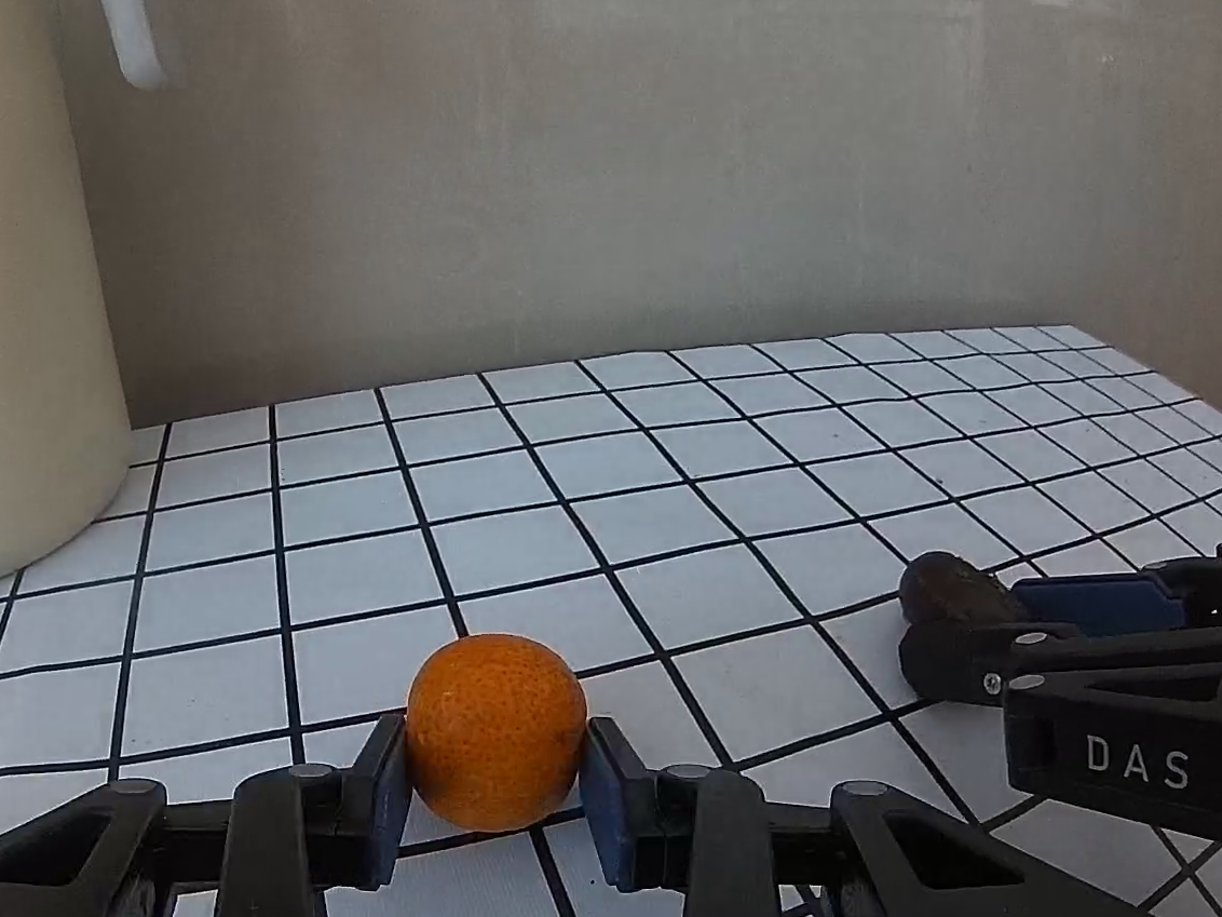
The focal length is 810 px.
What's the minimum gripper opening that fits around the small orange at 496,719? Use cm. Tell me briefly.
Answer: About 3.1 cm, judging by the image.
